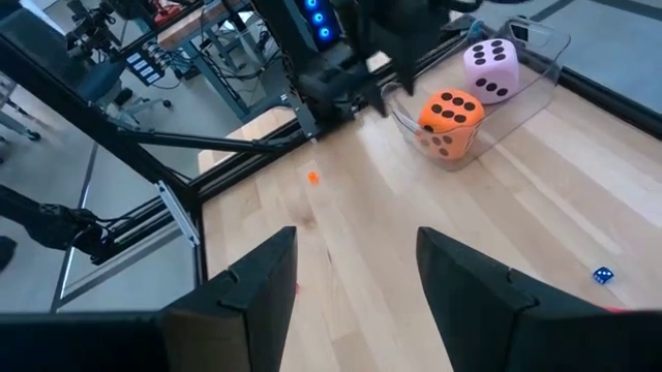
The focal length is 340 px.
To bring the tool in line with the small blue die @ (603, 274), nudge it right.
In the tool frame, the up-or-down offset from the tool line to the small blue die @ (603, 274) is 6.8 in down.
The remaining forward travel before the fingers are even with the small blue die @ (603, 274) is 8.8 in.
